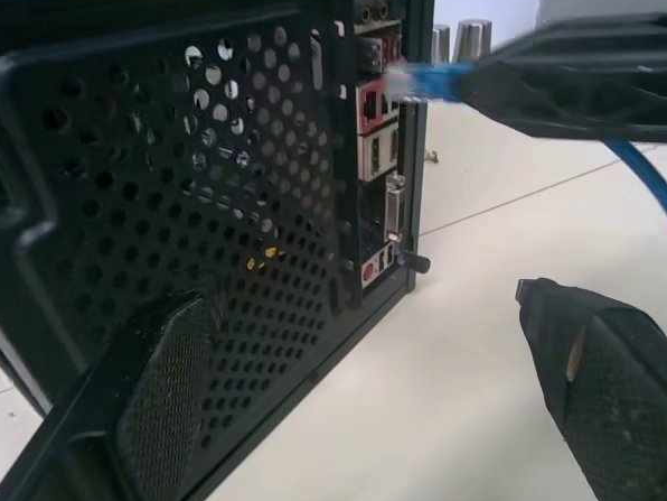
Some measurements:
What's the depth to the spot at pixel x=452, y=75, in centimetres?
13.6 cm
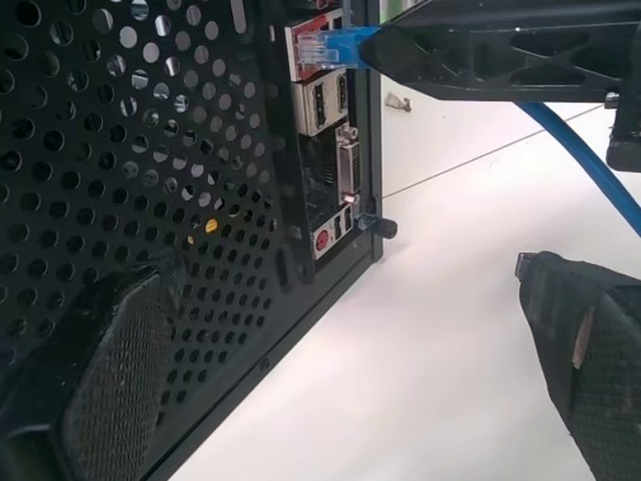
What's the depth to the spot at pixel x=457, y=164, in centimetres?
33.2 cm
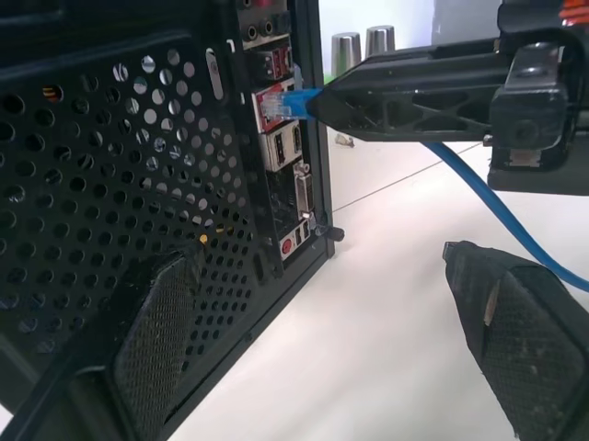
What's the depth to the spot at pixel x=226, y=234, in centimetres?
17.3 cm
